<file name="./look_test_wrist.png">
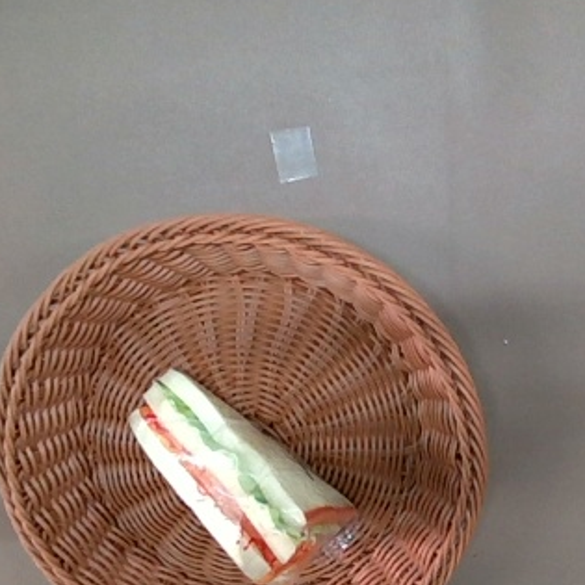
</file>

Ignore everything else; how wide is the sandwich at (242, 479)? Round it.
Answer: 6 cm
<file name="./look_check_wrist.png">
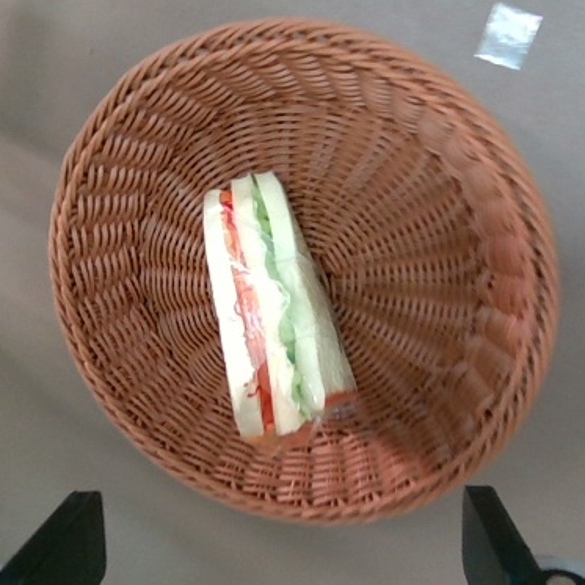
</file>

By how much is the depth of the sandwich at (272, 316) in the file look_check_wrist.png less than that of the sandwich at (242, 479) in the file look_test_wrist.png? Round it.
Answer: 9 cm
